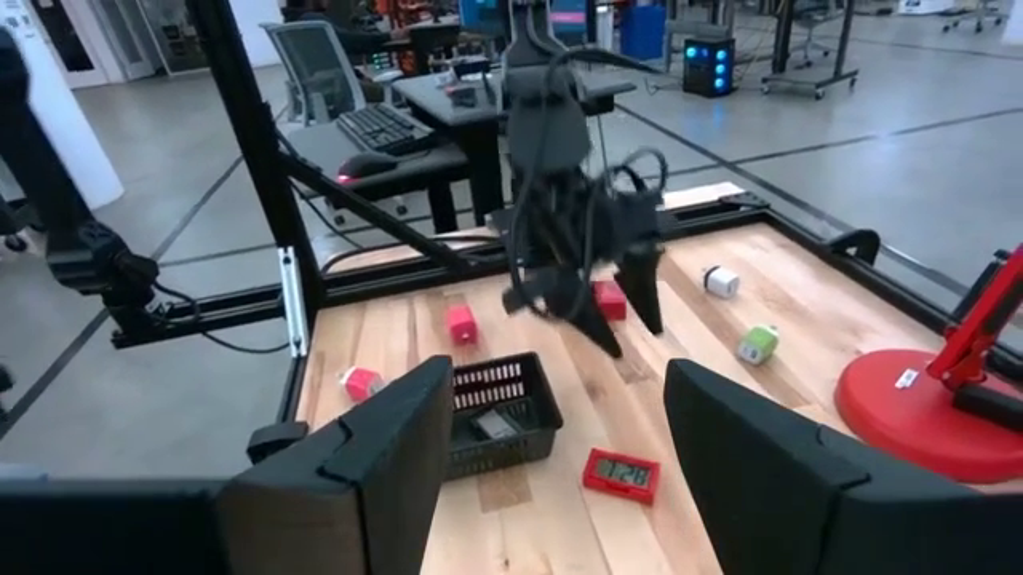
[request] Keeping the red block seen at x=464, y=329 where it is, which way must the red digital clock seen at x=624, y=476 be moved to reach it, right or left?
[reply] left
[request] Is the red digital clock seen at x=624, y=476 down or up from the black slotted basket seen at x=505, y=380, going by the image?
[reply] down
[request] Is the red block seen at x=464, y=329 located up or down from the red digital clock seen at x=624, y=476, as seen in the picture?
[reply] up
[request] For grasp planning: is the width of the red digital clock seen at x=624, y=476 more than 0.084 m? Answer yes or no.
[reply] no
